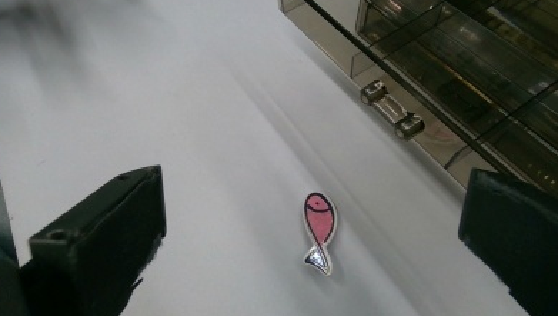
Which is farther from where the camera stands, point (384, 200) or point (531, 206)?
point (384, 200)

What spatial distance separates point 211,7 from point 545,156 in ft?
1.03

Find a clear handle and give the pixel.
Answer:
(391,110)

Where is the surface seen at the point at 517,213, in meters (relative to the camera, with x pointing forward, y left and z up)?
(0.070, -0.054, -0.013)

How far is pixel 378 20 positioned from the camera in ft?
0.83

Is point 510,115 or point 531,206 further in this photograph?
point 510,115

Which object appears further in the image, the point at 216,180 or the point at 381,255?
the point at 216,180

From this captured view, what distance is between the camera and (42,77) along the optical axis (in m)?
0.30

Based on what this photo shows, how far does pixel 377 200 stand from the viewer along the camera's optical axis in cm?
21.1

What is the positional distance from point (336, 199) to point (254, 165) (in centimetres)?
6.5

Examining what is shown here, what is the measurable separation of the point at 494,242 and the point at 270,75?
0.743 ft

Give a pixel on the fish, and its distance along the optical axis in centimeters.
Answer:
[318,232], 20.0 centimeters

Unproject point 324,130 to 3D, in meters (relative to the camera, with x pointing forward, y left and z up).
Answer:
(0.241, -0.036, 0.021)

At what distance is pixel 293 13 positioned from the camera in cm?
19.7

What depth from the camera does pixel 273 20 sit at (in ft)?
1.00

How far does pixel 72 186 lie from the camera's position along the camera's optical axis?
23.8 centimetres

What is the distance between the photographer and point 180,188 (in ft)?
0.75

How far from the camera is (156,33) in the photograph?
1.026 feet

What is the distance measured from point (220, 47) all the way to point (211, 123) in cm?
8.7
